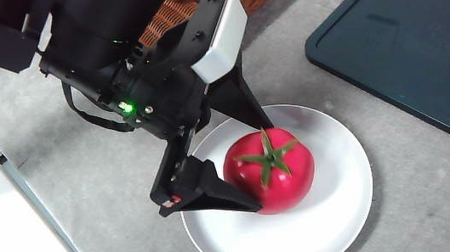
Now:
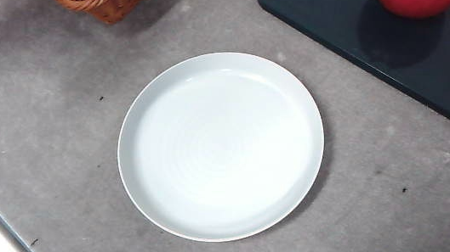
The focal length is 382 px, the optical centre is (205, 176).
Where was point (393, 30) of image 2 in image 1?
[439, 76]
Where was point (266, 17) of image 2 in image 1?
[314, 70]
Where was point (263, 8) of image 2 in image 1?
[310, 62]
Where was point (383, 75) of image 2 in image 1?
[431, 119]
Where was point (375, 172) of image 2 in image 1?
[428, 214]
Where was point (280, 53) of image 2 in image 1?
[327, 103]
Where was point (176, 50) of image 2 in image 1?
hidden
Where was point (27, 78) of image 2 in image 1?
[104, 134]
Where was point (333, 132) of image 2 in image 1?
[382, 176]
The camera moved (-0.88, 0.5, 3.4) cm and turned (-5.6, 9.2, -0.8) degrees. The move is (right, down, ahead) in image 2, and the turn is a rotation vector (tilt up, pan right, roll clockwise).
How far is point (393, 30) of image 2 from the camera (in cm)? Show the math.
Match in image 1: (439, 76)
Lens distortion: small
With the camera's turn undone = (439, 76) rotated by (5.6, -9.2, 0.8) degrees = (368, 47)
Disparity in x = 368 - 393 = -25 px
Pixels from centre = 368 - 205 = 163 px
Depth = (focal length × move right - pixels from centre × move ahead) / disparity = (382 × (-0.88) - 163 × 3.4) / (-25) = (-336.16 - 554.2) / (-25) = -890.36 / (-25) = 35.6 cm
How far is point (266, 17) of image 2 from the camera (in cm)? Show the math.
Match in image 1: (314, 70)
Lens distortion: small
With the camera's turn undone = (314, 70) rotated by (5.6, -9.2, 0.8) degrees = (254, 34)
Disparity in y = 34 - 17 = 17 px
Pixels from centre = 34 - 176 = -142 px
Depth = (focal length × move down - pixels from centre × move ahead) / disparity = (382 × 0.5 - (-142) × 3.4) / 17 = (191 - (-482.8)) / 17 = 673.8 / 17 = 39.6 cm
